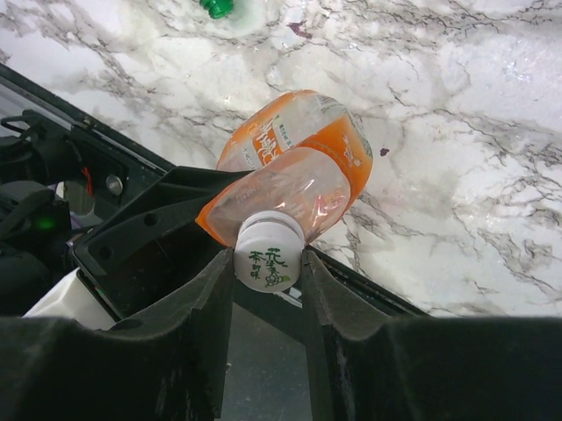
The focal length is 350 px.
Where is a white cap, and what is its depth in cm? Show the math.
Location: (270, 245)
Edges: (262, 291), (276, 211)
Apparent size = √((276 - 262)² + (291 - 211)²) = 81 px
True size ≈ 3.6 cm
Distance from the camera = focal length × true size / apparent size = 350 × 3.6 / 81 = 15.6 cm
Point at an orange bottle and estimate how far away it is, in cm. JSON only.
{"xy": [307, 149], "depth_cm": 18.3}
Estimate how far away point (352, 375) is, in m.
0.053
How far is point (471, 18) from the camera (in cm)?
28.5
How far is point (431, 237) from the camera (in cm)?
36.2
